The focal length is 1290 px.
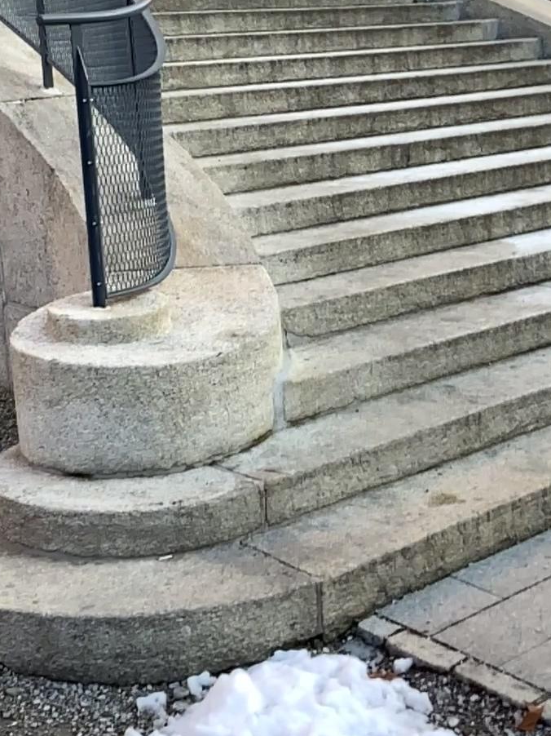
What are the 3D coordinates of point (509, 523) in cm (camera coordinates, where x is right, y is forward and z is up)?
(70, 399, -46)

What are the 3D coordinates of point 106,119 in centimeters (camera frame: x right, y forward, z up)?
(-56, 423, 82)

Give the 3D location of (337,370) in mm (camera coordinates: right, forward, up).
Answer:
(210, 4400, -6)

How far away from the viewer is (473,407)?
4424 millimetres

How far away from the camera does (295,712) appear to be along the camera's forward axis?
9.84ft

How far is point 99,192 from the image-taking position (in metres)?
4.44

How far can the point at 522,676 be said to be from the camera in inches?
127

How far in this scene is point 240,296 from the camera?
4232 mm

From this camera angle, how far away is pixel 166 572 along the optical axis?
345cm

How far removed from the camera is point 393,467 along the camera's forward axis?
405 cm

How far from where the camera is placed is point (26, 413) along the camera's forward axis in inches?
149

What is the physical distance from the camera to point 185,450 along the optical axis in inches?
151
